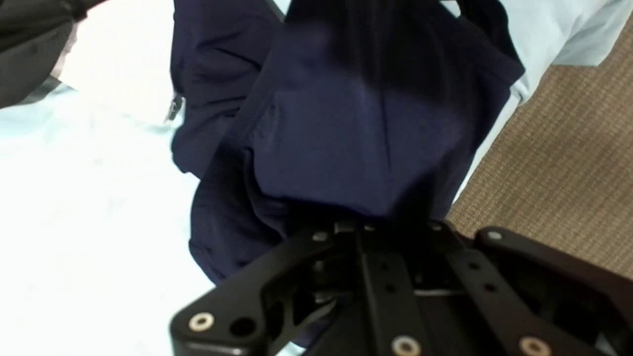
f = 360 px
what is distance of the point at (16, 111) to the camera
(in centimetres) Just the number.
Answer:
42.0
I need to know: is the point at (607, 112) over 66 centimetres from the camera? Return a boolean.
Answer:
true
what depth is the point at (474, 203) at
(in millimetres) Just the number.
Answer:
1256
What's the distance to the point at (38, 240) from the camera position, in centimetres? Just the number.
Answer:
45.9
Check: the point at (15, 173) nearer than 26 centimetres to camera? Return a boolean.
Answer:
false
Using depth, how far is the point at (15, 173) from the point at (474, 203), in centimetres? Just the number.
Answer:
122.1
